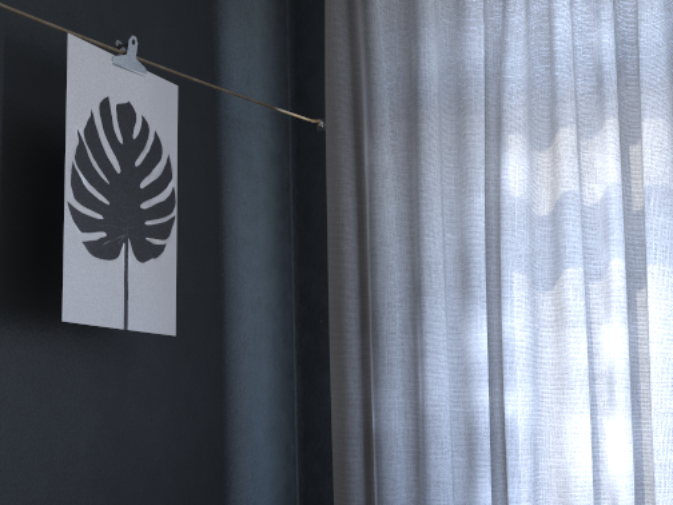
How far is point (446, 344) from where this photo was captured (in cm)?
301

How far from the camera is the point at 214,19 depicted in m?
3.10

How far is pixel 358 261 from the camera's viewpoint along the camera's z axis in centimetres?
313

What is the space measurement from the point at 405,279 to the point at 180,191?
621 millimetres

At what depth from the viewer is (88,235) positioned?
234 centimetres

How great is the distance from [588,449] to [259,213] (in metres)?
1.08

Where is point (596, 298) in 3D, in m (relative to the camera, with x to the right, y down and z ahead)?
(0.63, 0.11, 2.86)

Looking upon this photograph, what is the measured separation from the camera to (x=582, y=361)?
9.49 ft

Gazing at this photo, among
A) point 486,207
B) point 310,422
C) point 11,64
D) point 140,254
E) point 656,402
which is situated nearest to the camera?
point 11,64

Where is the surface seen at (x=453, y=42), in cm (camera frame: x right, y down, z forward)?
(30, -54, 307)

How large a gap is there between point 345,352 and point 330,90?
0.70 metres

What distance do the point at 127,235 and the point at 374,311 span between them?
87 centimetres

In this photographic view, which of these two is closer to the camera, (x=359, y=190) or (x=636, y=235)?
(x=636, y=235)

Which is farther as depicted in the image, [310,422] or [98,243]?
[310,422]

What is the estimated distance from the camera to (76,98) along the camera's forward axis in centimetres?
234

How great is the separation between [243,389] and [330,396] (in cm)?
32

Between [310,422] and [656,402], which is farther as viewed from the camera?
[310,422]

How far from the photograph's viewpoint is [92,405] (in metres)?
2.49

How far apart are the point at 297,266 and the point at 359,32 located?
68 cm

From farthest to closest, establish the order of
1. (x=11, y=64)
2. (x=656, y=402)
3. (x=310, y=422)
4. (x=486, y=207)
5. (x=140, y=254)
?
(x=310, y=422) → (x=486, y=207) → (x=656, y=402) → (x=140, y=254) → (x=11, y=64)

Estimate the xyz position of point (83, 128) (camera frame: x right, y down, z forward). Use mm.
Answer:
(-501, -244, 2355)

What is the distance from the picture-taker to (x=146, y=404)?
2670mm

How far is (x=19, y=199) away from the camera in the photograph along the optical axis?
7.64 ft
